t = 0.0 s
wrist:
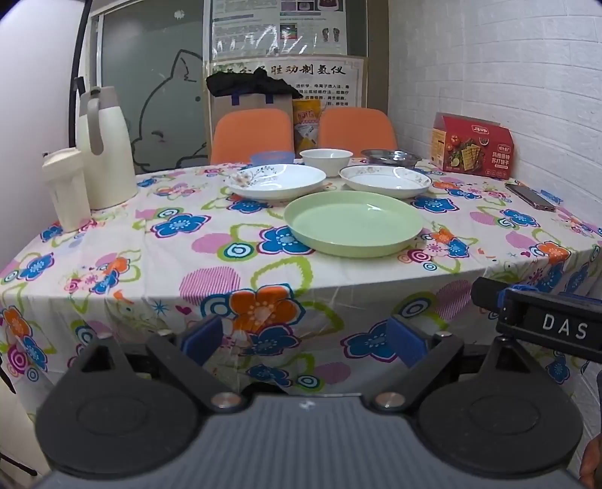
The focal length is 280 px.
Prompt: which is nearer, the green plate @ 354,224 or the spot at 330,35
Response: The green plate @ 354,224

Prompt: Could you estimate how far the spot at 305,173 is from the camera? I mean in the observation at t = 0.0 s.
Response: 0.533 metres

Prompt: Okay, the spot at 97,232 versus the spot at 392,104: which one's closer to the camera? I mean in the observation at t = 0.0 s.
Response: The spot at 97,232

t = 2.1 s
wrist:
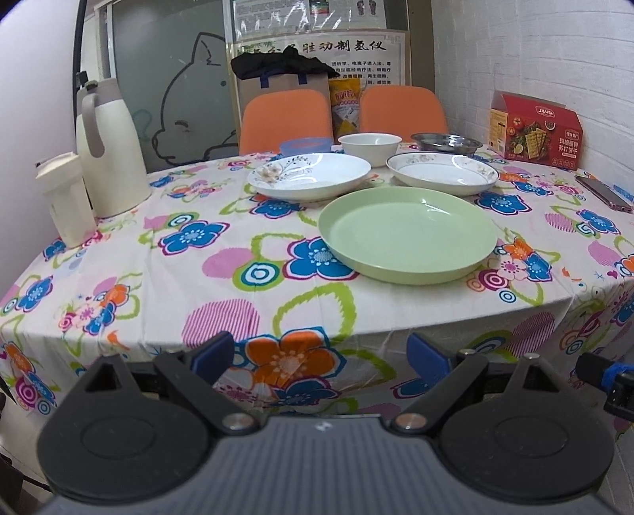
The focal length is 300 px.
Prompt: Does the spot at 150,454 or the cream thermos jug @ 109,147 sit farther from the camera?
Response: The cream thermos jug @ 109,147

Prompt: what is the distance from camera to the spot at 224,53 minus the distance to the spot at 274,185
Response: 0.787 metres

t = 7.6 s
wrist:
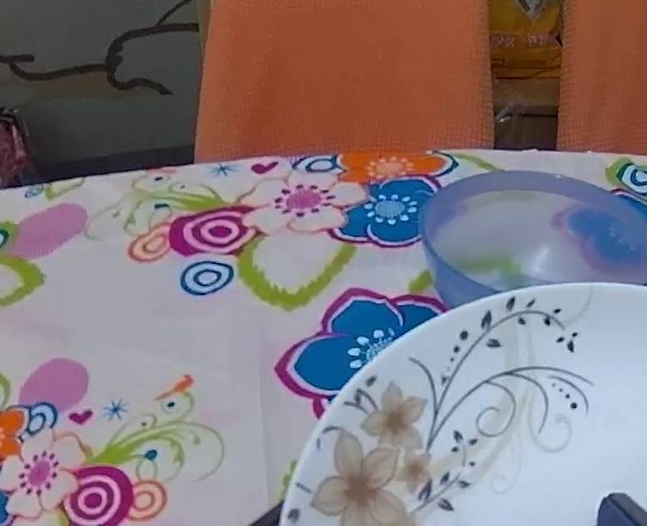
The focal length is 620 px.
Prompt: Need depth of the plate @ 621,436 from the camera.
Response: 0.149 metres

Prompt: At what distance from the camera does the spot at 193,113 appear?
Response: 1.382 metres

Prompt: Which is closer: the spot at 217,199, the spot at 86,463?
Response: The spot at 86,463

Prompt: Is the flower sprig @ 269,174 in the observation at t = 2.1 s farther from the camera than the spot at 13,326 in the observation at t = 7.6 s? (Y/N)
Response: Y

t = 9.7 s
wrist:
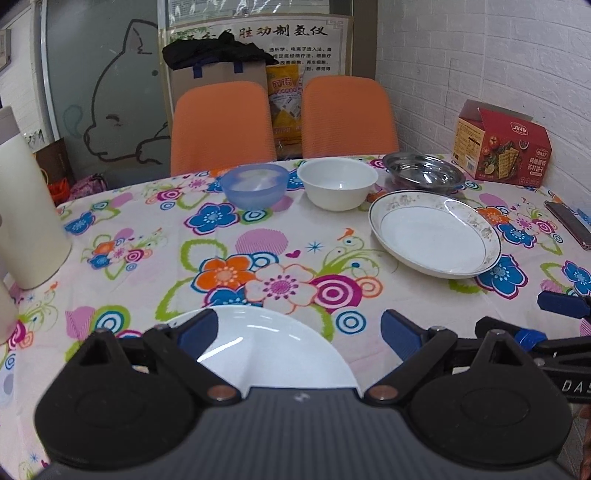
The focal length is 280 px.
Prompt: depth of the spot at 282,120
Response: 1.176 metres

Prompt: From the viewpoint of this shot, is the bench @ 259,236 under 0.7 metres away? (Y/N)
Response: Y

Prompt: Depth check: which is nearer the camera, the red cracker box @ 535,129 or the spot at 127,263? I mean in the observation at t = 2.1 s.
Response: The spot at 127,263

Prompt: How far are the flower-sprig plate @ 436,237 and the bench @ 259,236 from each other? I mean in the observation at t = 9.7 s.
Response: 0.231 metres

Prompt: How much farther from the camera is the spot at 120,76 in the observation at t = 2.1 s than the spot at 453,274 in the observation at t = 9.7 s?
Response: 0.941 metres

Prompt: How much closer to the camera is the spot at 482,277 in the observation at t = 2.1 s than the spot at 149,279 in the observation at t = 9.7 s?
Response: 0.048 metres

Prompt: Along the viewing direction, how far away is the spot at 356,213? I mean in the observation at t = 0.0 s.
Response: 0.406 metres

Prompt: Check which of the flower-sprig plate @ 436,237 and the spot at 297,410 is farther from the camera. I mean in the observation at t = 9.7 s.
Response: The flower-sprig plate @ 436,237

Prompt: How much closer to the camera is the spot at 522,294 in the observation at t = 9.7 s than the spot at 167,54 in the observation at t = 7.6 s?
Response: 1.067 metres

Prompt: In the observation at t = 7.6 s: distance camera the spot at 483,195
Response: 0.271 metres

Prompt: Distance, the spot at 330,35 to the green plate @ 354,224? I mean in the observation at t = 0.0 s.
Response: 1.502 metres

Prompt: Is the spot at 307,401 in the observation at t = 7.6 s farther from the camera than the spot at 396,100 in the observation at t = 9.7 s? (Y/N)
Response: N

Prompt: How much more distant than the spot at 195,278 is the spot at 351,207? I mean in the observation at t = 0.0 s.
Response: 0.167 metres

